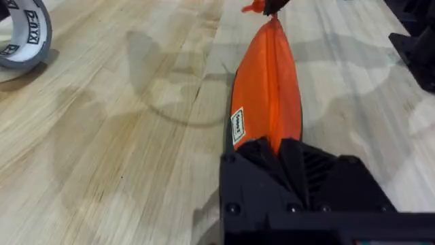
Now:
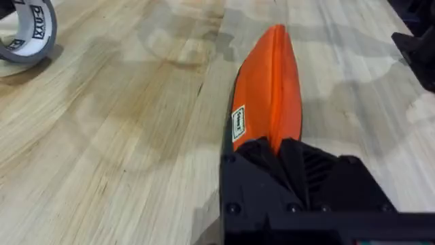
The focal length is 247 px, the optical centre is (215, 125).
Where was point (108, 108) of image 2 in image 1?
[104, 113]
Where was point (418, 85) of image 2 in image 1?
[416, 86]
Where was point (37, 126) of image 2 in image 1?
[32, 133]
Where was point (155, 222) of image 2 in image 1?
[153, 230]
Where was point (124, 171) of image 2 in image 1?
[121, 177]
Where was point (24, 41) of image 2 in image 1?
[18, 46]
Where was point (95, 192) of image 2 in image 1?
[92, 200]
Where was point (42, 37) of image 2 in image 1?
[37, 42]
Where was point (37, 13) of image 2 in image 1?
[32, 18]
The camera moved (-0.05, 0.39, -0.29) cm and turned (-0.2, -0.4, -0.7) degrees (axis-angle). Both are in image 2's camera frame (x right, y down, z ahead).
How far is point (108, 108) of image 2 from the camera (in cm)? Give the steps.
Match in image 1: (104, 113)
Lens distortion: small
With the camera's turn undone = (104, 113) rotated by (0.2, 0.4, 0.7) degrees = (106, 111)
Shift in y = 111 - 108 = 3 px, too small to triangulate
Depth by eye ~ 29.0 cm
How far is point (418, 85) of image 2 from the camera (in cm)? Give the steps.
Match in image 1: (416, 86)
Lens distortion: small
With the camera's turn undone = (416, 86) rotated by (0.2, 0.4, 0.7) degrees = (419, 87)
Shift in y = 87 - 85 = 2 px, too small to triangulate
Depth by eye ~ 44.5 cm
